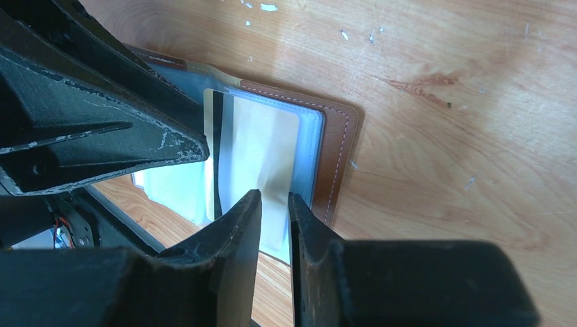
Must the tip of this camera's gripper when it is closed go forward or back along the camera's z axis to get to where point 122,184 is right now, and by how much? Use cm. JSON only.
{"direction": "forward", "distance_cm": 11.5}

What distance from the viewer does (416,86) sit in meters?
0.11

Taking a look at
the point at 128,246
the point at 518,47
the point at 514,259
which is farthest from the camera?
the point at 128,246

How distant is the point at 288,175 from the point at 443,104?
7.3cm

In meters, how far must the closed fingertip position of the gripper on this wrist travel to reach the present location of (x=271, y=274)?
0.07

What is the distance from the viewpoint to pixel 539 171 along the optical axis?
97 mm

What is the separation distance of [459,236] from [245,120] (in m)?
0.11

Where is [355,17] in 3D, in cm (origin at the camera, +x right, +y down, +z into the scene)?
(2.7, -5.5, 11.0)

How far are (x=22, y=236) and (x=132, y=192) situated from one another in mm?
189

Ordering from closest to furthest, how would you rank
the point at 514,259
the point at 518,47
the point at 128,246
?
the point at 518,47
the point at 514,259
the point at 128,246

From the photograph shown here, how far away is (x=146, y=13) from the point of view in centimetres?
17.1

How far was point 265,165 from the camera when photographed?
149 millimetres

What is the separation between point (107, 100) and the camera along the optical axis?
0.12m

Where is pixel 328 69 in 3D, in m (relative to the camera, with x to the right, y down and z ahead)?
(0.018, -0.039, 0.123)

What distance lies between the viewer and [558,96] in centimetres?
8.8

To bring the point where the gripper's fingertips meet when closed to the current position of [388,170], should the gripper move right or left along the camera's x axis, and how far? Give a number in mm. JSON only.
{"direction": "right", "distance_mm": 50}

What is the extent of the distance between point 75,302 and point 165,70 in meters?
0.16

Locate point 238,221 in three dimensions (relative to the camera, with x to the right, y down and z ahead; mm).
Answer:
(-16, 20, 100)

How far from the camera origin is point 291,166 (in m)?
0.14

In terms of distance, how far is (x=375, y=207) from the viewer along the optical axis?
134 mm

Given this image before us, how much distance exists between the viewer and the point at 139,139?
134mm

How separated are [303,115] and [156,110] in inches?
2.54

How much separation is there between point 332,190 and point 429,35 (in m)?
0.07

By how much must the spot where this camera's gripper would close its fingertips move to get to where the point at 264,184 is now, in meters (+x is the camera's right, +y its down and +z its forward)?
(-0.005, -0.006, 0.005)

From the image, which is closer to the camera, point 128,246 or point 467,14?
point 467,14

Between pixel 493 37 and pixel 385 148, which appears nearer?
pixel 493 37

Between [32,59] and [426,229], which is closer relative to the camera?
[32,59]
